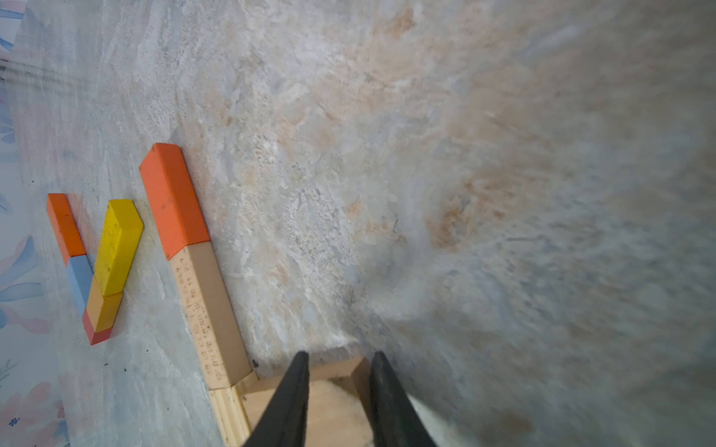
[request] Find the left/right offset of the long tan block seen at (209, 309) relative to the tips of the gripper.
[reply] I'd say 7.3 cm to the left.
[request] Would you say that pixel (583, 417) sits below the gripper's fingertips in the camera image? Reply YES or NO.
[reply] YES.
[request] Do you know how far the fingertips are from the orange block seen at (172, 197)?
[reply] Distance is 12.6 cm.
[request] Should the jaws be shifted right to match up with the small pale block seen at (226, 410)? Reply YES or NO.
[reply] NO.
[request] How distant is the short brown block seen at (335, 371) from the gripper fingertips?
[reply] Close to 0.8 cm.
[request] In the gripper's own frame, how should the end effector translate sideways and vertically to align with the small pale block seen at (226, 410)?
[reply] It's 6.3 cm to the left and 5.7 cm down in the gripper's frame.
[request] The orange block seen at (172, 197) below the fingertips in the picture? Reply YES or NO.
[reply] NO.
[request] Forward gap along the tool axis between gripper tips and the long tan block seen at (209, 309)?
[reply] 4.0 cm.
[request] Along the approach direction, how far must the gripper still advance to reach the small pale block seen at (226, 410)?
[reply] That'd be 1.6 cm.
